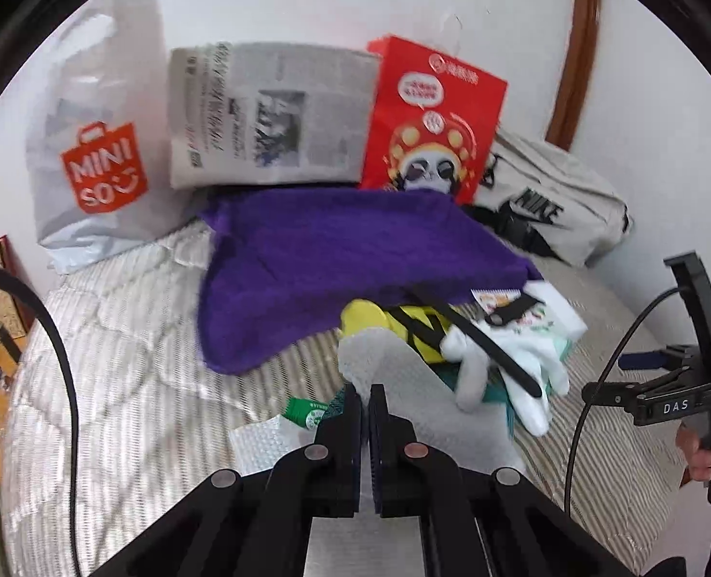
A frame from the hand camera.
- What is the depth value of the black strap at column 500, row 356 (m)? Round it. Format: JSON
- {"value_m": 0.19}
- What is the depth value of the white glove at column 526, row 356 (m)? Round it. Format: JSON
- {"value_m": 0.20}
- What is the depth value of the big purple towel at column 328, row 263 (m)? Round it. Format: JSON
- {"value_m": 0.30}
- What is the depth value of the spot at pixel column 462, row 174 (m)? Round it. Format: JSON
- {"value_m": 0.46}
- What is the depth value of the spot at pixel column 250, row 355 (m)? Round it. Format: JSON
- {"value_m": 0.19}
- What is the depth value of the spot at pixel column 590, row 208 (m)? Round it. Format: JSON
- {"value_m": 0.40}
